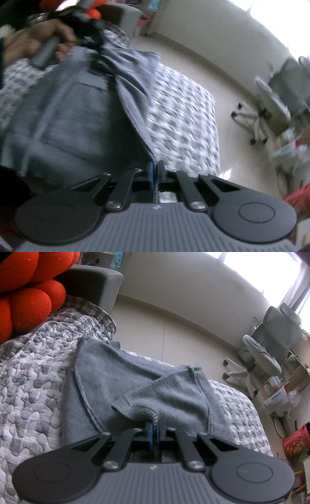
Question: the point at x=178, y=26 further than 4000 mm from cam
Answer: no

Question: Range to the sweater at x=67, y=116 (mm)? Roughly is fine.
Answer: 222 mm

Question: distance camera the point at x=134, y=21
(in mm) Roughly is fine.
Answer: 672 mm

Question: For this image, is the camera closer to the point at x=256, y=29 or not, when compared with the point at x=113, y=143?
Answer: no

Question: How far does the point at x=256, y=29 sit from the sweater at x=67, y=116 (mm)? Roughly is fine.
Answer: 2312 mm

